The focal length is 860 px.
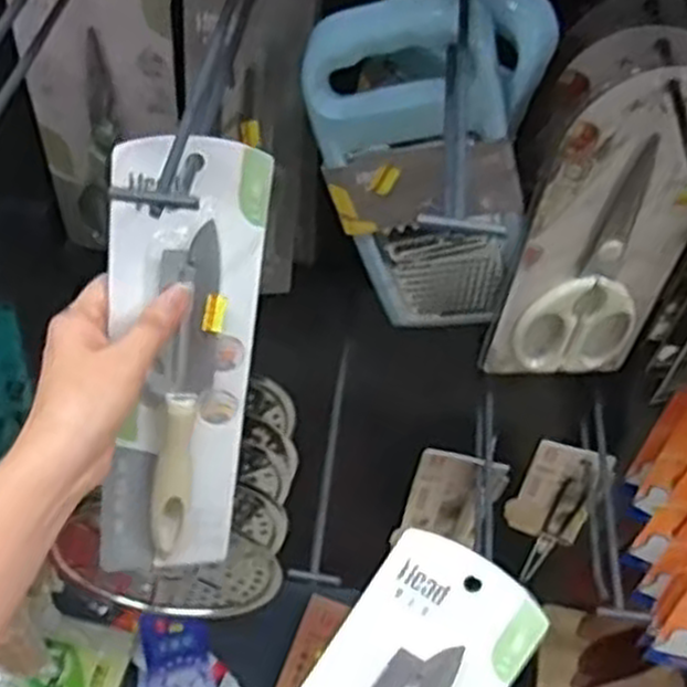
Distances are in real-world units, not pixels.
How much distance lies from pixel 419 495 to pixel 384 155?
36.0 cm

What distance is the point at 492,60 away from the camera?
574 millimetres

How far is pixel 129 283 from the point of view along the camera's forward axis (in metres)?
0.490

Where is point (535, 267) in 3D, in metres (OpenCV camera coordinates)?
(0.140, -0.053, 0.666)

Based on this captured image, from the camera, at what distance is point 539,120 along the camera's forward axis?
0.643 metres

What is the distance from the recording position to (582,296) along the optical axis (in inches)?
26.73

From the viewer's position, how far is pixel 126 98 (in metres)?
0.680

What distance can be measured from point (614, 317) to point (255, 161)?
13.54 inches

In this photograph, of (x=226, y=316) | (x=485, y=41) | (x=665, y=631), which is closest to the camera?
(x=226, y=316)

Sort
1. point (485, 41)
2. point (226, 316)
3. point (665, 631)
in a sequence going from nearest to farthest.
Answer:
point (226, 316) → point (485, 41) → point (665, 631)

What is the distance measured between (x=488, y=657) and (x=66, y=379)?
26.3 cm

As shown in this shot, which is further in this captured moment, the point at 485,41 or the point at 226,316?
the point at 485,41

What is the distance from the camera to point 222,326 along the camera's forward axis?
51.2 cm

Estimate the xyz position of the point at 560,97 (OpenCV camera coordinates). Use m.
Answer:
(0.147, -0.165, 0.631)

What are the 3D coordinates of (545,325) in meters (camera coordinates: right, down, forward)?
(0.158, -0.012, 0.705)

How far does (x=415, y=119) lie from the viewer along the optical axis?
60.6 cm

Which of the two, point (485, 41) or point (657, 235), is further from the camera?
point (657, 235)

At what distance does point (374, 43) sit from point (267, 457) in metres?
0.435

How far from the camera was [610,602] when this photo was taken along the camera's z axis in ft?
2.184

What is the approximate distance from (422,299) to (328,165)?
15.6 cm

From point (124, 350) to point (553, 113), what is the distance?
13.95 inches

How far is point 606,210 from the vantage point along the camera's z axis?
631 mm

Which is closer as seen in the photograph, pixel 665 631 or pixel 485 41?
pixel 485 41
